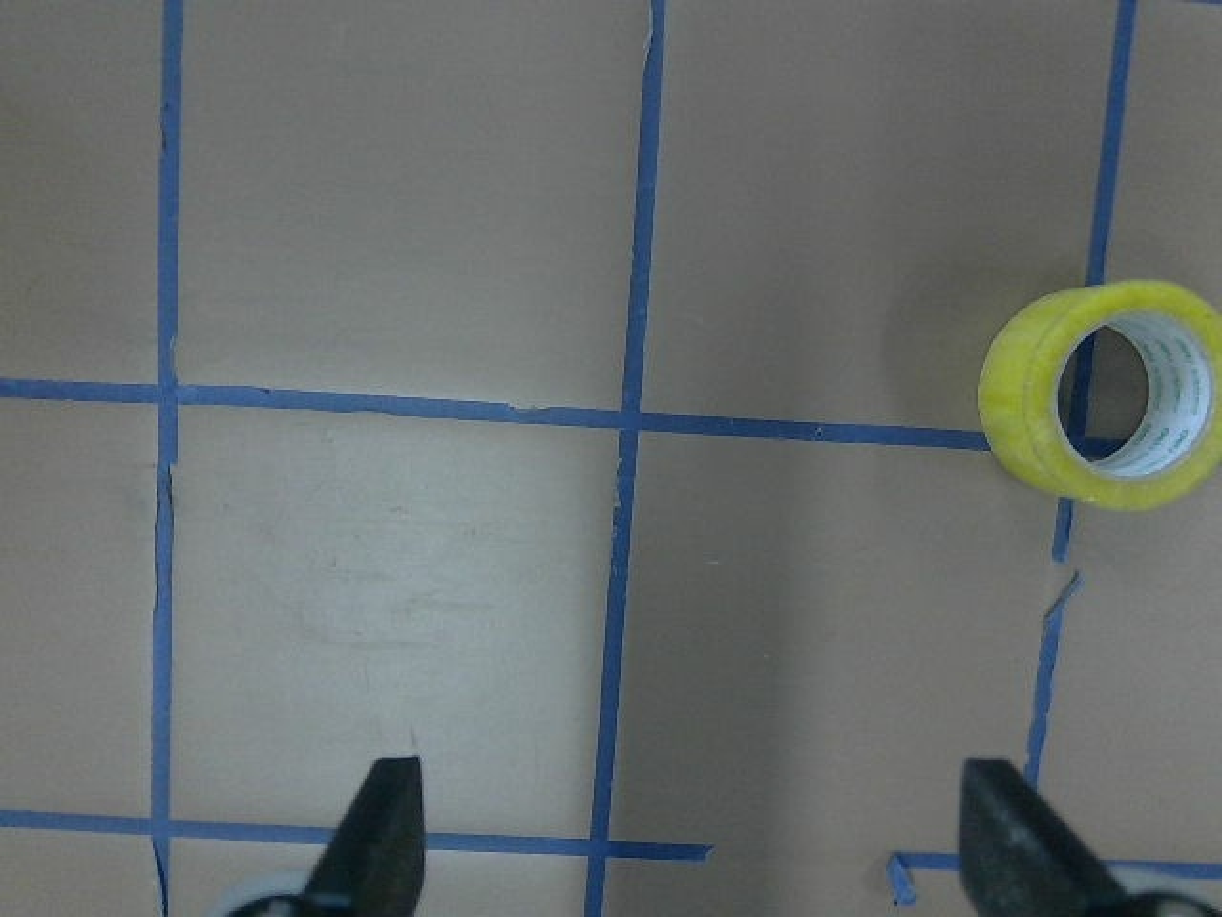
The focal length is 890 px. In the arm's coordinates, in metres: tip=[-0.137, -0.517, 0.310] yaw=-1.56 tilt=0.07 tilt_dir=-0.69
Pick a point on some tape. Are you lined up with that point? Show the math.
Tape: at (1173, 329)
Spot straight below the gripper: (619, 532)
Error right in the picture ≈ 0.273 m
Error up in the picture ≈ 0.098 m
Picture right, in the arm's axes = (cos(yaw), sin(yaw)) = (cos(-1.56), sin(-1.56)) = (0.011, -1.000)
Picture up, in the arm's axes = (-sin(yaw), cos(yaw)) = (1.000, 0.011)
Move = error right × picture right + error up × picture up = 0.273 × (0.011, -1.000) + 0.098 × (1.000, 0.011) = (0.101, -0.272) m
Target = tip + move = (-0.137, -0.517) + (0.101, -0.272) = (-0.036, -0.789) m
Length of the move = √(0.101² + (-0.272)²) = 0.290 m
Lined up (within 0.02 m)? 0.290 ≥ 0.02, so no
